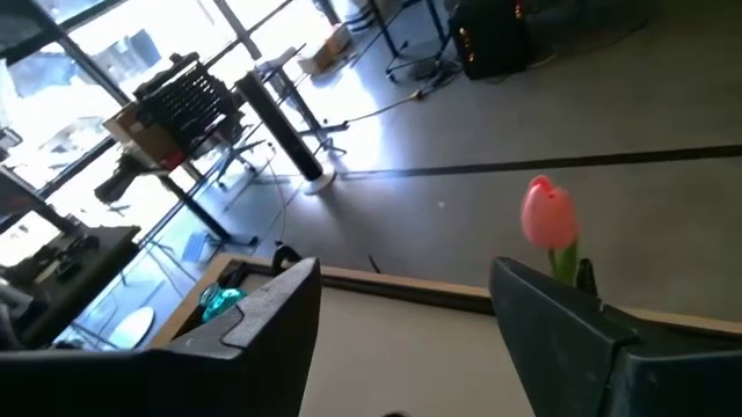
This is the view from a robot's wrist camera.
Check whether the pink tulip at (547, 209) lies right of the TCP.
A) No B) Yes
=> B)
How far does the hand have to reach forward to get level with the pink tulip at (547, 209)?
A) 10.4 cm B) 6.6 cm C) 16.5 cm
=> A)
